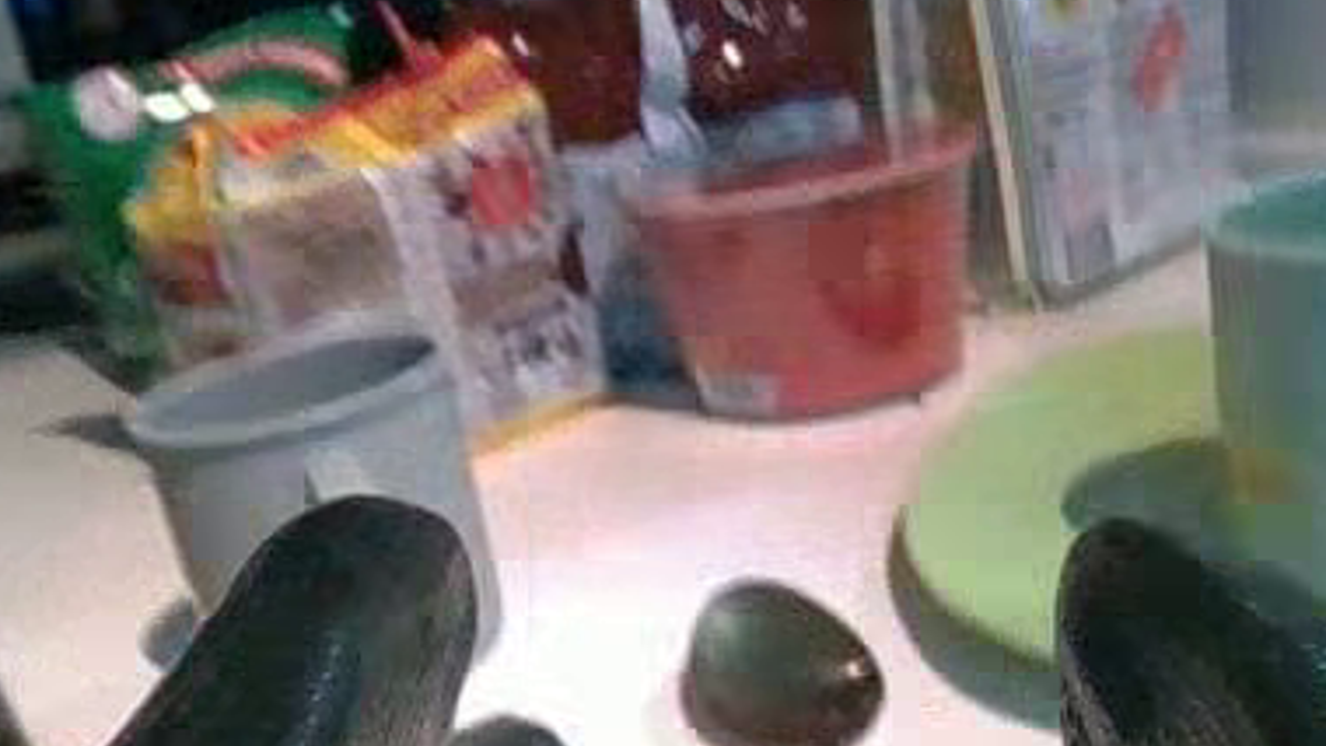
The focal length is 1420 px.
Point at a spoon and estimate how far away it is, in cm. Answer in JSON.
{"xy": [785, 684], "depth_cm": 31.1}
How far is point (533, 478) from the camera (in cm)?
49.7
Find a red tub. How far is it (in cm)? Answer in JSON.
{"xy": [806, 274], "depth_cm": 47.5}
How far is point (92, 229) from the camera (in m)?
0.545
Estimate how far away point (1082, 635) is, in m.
0.096
